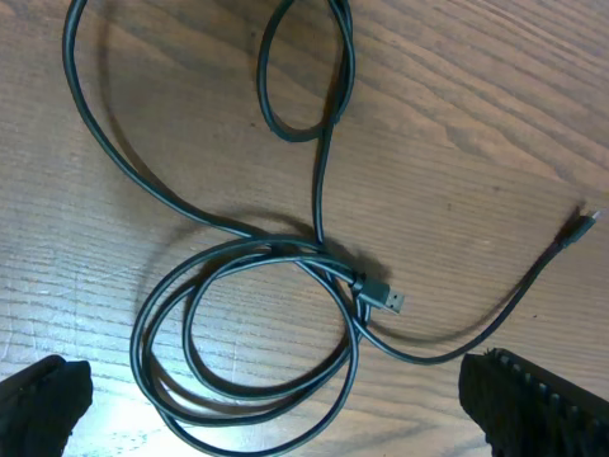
<question>From this vantage point, how far off is point [3, 347], in m? No need to be exact.</question>
<answer>The depth is 0.19 m.</answer>
<question>Which lies at the greater depth: point [166, 175] or point [367, 331]?</question>
<answer>It would be point [367, 331].</answer>
<question>distance point [500, 296] and point [166, 175]
In m, please. No need to be exact.</question>
<answer>~0.23 m</answer>
<question>How far does the camera sit from point [445, 406], in m? No need to be exact.</question>
<answer>Maybe 0.28 m.</answer>
<question>nearer the camera? point [253, 328] or point [500, 296]</question>
<answer>Point [253, 328] is closest.</answer>
<question>point [358, 427] further than 0.5 m from cam
Yes or no?</question>
<answer>no</answer>
<question>Give me the direct distance from point [367, 331] to point [3, 347]. In m, please. No need to be exact.</question>
<answer>It's about 0.19 m.</answer>
